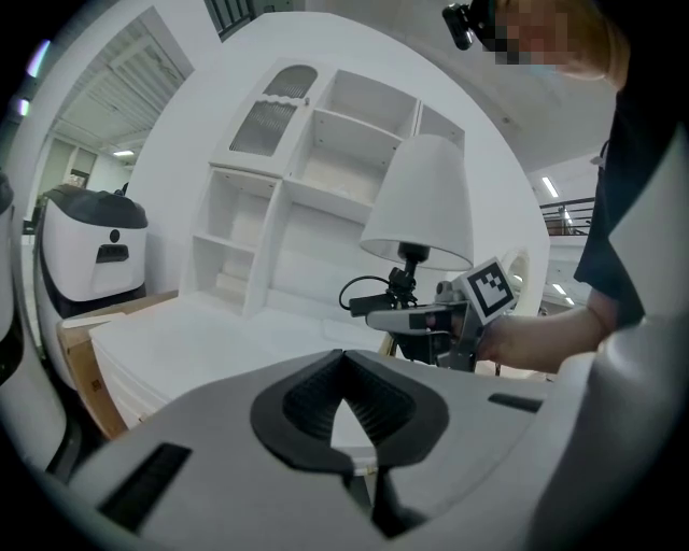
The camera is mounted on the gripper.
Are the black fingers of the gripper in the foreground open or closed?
Their tips look closed together, with a gap between them nearer the base.

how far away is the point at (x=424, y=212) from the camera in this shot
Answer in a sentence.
Its depth is about 16.9 cm.

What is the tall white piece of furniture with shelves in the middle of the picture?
A white hutch or cabinet

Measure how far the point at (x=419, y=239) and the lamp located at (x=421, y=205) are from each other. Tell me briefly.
About 4.4 cm.

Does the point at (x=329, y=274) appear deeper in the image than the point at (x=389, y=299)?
yes

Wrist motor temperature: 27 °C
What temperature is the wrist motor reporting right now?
The wrist motor is reporting 27 °C.

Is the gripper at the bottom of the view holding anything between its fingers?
No, nothing

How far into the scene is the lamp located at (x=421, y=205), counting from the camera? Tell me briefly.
17.2 cm.

